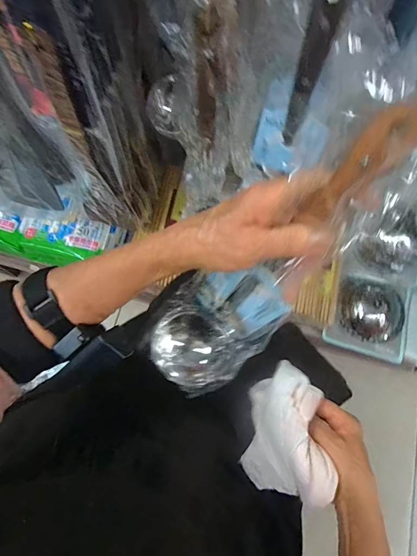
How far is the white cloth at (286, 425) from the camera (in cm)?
39.2
